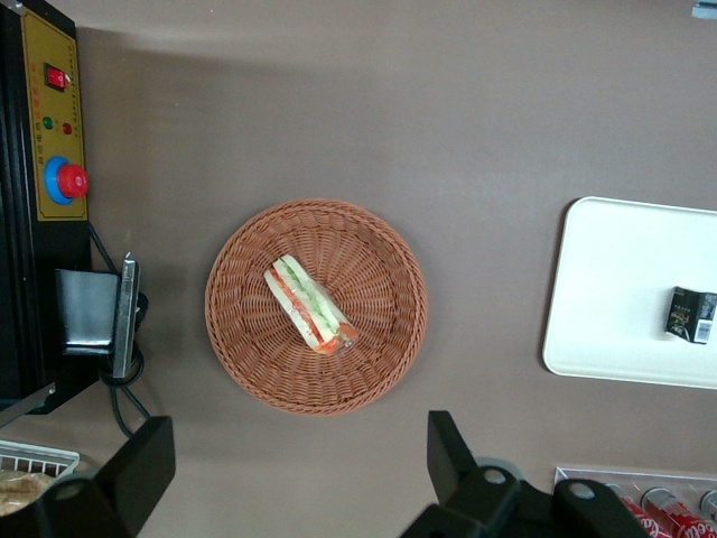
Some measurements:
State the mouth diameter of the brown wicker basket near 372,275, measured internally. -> 0.274 metres
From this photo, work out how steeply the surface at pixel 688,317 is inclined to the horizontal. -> 88 degrees
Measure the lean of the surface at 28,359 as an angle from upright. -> 18 degrees
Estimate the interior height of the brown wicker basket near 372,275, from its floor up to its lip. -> 0.041 metres
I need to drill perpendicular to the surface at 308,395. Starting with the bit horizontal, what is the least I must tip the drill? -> 42 degrees
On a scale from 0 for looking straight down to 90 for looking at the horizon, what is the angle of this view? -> 7 degrees
